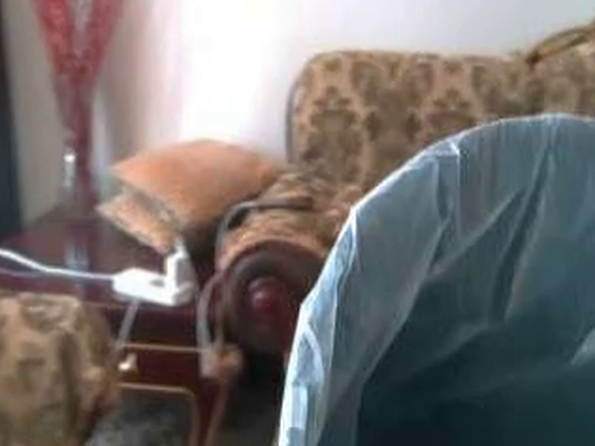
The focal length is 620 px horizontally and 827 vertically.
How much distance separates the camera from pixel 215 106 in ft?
7.87

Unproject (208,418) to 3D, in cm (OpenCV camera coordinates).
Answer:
(-25.5, 41.4, 169.0)

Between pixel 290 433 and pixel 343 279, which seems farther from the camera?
pixel 343 279

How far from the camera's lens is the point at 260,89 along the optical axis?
2.37 meters

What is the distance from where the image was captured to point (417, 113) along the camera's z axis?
79.27 inches

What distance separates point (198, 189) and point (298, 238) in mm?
503

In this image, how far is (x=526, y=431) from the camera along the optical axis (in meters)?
0.25

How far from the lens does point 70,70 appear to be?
86.25 inches

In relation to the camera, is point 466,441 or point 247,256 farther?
point 247,256

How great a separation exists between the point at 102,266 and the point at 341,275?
1790 mm

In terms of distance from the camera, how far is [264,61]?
2356 millimetres

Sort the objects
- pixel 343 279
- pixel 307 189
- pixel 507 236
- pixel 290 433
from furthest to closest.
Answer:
pixel 307 189 > pixel 507 236 > pixel 343 279 > pixel 290 433

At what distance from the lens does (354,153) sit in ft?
6.65

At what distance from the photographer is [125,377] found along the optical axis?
5.520 feet

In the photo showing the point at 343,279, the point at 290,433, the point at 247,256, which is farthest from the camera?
the point at 247,256

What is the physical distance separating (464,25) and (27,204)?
6.003 feet

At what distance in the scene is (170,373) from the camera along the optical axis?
5.451 feet

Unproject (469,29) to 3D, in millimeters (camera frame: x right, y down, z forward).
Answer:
(605, -514, 2274)

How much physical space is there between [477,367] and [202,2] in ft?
7.35

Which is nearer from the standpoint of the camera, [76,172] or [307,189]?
[307,189]

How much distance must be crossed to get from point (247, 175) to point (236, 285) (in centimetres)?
56.4

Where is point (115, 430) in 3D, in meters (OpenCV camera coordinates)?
(-0.616, 0.524, 1.995)

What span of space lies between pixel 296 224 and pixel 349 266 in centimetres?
136.6
